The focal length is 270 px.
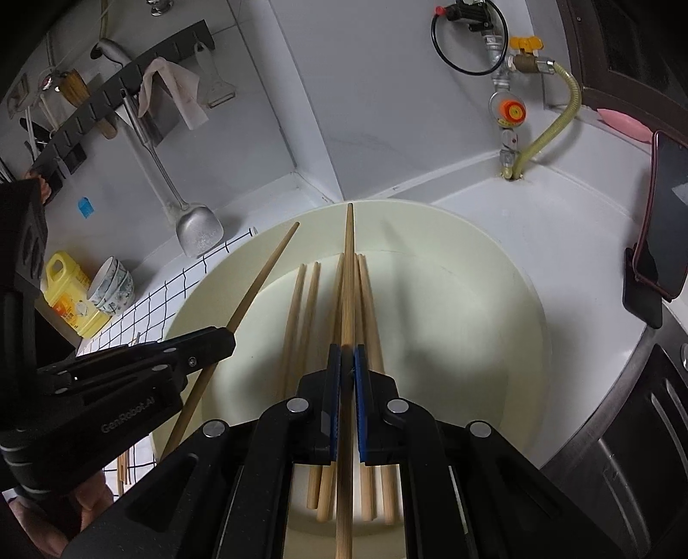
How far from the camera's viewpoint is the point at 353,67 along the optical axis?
209 mm

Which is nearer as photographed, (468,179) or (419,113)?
(419,113)

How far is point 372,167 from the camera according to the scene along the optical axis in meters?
0.300

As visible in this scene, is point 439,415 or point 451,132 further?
point 451,132

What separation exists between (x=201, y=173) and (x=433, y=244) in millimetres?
466

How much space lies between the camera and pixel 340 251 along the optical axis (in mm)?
278

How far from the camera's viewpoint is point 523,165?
0.307 meters

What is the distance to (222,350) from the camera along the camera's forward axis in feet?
0.460

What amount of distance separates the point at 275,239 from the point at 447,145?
0.885 ft

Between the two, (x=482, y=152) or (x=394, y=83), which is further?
(x=482, y=152)

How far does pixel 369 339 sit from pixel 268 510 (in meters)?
0.164

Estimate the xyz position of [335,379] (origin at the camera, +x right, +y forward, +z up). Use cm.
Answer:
(-0.4, 9.5, -3.2)

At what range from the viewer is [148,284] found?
0.471 metres

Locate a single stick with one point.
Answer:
(349,266)

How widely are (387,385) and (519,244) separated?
0.858ft

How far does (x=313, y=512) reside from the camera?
12.3cm

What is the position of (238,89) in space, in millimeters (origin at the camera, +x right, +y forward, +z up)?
(-203, 357, 386)

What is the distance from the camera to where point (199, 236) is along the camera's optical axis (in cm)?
41.9
